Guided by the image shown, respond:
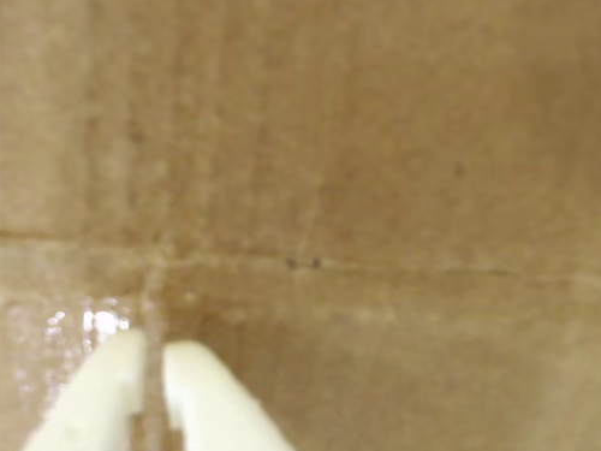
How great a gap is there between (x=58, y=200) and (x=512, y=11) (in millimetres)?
48

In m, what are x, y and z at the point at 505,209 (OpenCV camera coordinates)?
(0.021, -0.002, 0.107)

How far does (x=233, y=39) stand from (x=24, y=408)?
0.044 meters

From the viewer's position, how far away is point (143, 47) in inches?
3.87

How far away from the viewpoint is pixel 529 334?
112mm

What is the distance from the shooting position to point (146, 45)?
0.098m

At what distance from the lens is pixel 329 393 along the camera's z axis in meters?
0.112

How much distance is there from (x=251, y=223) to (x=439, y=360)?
0.026 metres

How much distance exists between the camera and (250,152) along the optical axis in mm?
102

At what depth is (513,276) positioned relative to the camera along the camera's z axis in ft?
0.360

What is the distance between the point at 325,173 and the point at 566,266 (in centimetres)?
2.8

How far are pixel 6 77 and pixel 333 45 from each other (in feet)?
0.103

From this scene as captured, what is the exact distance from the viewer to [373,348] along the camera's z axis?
0.362 feet

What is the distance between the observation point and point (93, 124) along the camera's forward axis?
10.0 centimetres

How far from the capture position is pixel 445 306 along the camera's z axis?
11.0cm

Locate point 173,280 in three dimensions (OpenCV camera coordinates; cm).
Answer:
(-1.3, 0.6, 10.5)

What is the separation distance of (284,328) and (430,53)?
32mm

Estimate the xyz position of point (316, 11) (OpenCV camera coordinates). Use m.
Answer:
(0.002, -0.021, 0.099)
